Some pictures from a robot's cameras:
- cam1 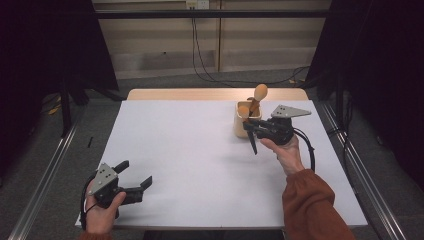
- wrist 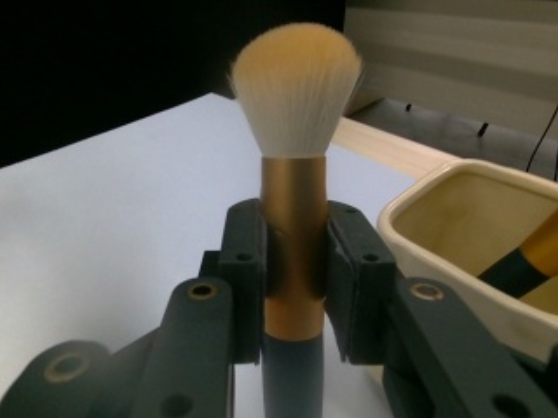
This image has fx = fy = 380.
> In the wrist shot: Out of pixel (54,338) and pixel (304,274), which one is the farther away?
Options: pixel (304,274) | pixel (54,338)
pixel (54,338)
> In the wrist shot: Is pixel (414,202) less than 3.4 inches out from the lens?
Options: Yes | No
No
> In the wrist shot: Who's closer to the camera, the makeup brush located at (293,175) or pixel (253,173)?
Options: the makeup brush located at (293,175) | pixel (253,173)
the makeup brush located at (293,175)
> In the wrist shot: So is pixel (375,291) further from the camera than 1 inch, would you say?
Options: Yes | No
Yes
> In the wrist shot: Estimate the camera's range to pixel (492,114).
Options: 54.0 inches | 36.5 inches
54.0 inches
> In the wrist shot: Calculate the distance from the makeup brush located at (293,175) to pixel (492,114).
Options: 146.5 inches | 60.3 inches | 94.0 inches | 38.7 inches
60.3 inches
